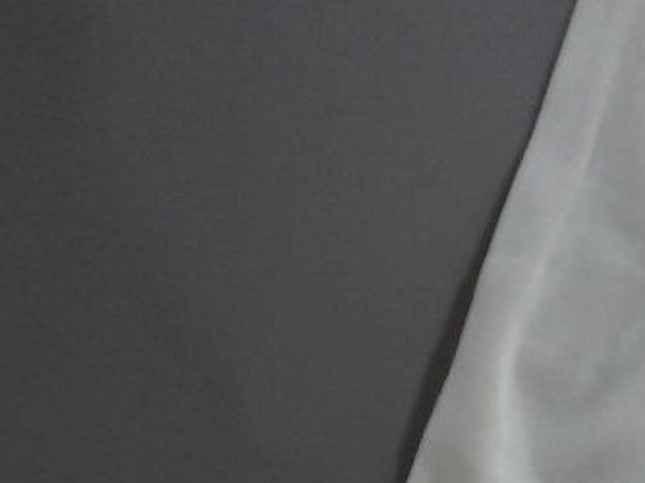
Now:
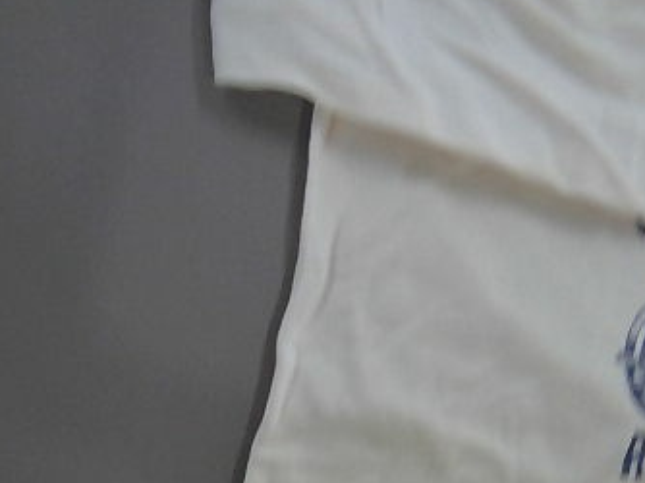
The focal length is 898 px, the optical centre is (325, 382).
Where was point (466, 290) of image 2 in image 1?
out of view
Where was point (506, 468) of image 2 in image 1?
out of view
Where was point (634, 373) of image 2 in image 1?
out of view
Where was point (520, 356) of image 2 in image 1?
out of view
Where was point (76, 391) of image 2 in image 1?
out of view
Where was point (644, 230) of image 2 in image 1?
out of view
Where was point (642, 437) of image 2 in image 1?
out of view
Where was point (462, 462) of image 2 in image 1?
out of view
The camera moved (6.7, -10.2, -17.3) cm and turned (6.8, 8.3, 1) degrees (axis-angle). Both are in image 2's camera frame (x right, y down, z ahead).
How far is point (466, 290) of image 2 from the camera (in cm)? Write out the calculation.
Match in image 1: out of view, so can't triangulate
Depth by eye: about 34.1 cm
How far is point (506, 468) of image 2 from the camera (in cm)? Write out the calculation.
Match in image 1: out of view, so can't triangulate
Depth by eye: about 35.2 cm
